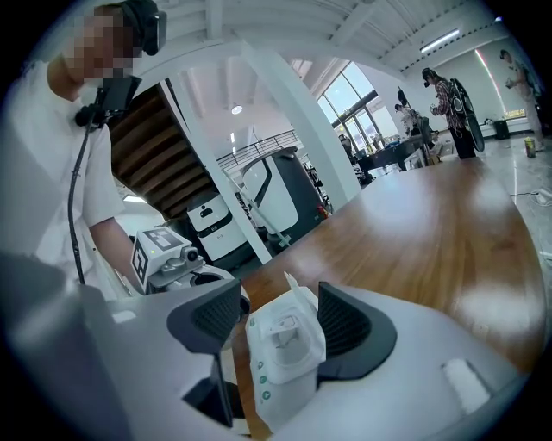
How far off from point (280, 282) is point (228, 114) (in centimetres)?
711.1

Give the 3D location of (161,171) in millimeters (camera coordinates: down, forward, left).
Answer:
(-802, 1709, 1960)

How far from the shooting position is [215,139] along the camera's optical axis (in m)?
5.357

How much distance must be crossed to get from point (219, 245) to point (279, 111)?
7448 millimetres

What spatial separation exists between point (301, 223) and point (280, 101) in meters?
1.238

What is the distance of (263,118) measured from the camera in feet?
18.879

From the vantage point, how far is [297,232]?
137.0cm

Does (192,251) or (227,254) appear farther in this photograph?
(227,254)

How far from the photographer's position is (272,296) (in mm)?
279

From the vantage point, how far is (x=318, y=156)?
1026 mm

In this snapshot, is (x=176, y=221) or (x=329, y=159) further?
(x=176, y=221)

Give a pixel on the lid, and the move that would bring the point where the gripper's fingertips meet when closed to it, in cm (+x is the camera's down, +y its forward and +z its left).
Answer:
(292, 291), offset (6.9, 9.5, -3.3)

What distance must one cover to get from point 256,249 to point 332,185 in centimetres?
85.8

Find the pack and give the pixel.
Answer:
[285, 348]

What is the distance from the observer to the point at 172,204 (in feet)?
7.050

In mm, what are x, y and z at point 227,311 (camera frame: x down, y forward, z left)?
(63, 74, 34)

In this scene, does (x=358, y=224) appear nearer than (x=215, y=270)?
No

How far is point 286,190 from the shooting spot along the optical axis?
4.381 ft

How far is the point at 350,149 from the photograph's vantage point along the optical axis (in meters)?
2.967
